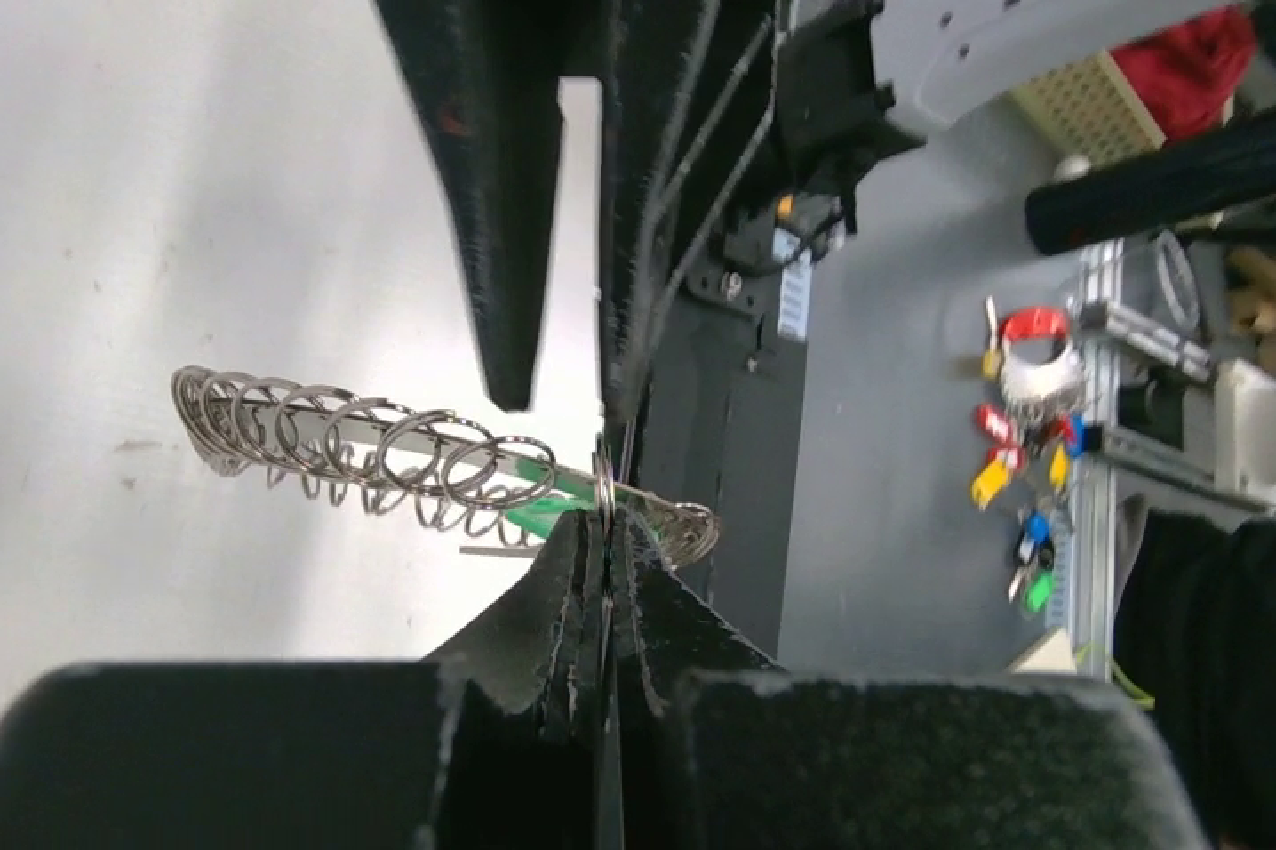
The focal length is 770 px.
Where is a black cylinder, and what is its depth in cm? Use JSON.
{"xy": [1269, 155], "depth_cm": 58.1}
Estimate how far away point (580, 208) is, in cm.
45.9
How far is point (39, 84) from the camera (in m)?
0.32
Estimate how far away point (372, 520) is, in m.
0.38
